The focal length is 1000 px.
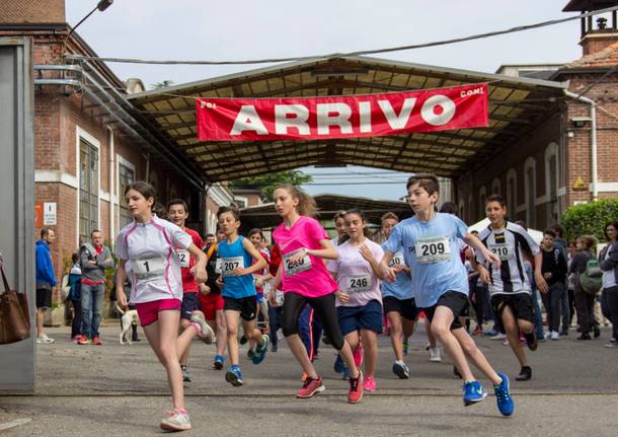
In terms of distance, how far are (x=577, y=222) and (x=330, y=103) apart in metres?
6.68

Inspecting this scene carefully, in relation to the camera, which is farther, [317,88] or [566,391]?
[317,88]

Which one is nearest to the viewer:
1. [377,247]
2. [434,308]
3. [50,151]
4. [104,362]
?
[434,308]

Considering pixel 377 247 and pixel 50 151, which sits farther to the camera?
pixel 50 151

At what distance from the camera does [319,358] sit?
511 inches

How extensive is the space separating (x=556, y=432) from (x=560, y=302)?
10.4 meters

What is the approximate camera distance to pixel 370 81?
86.0 feet

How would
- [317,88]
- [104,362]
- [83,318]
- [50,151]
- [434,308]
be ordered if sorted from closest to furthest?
[434,308], [104,362], [83,318], [50,151], [317,88]

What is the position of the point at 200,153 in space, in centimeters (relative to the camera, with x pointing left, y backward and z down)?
(383, -3525, -228)

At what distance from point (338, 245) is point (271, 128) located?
1403cm

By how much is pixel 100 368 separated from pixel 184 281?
2.14 meters

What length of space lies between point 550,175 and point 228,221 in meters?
21.6

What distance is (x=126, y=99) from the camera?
81.5ft

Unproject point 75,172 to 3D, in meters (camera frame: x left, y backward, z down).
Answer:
(5.45, -23.41, -1.06)

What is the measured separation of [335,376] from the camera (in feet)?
34.9

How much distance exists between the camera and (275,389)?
30.6 ft

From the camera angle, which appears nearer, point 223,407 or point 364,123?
point 223,407

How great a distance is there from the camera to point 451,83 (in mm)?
25375

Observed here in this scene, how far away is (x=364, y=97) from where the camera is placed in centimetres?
2358

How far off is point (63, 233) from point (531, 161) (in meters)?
15.9

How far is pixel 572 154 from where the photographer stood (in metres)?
26.1

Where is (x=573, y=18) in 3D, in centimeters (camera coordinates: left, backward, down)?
(-376, -1423, -283)

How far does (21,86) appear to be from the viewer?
8648 millimetres
